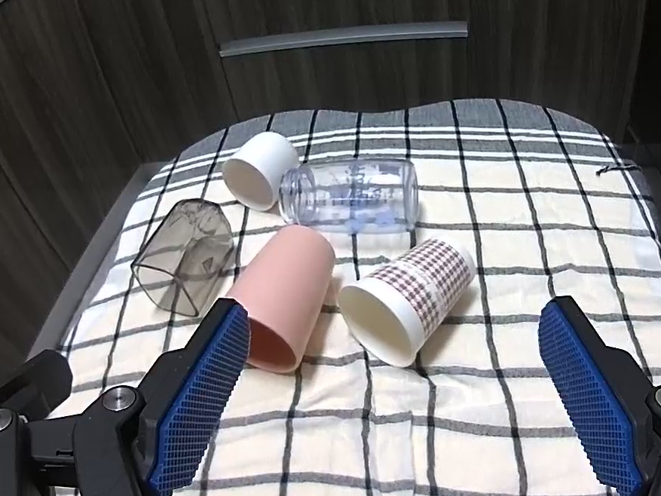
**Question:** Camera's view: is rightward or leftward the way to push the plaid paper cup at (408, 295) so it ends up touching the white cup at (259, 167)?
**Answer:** leftward

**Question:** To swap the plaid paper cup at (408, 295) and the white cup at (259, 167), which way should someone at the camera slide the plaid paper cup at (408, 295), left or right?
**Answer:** left

